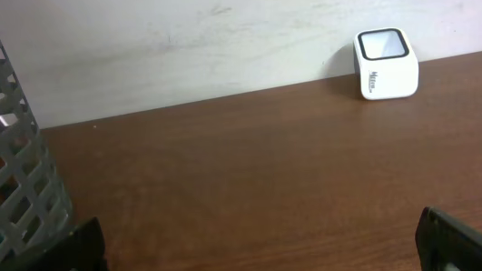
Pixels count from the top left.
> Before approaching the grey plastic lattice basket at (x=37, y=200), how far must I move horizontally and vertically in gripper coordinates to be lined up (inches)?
left: 8.4in, then down: 4.8in
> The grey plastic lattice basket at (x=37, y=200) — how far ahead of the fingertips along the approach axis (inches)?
6.2in
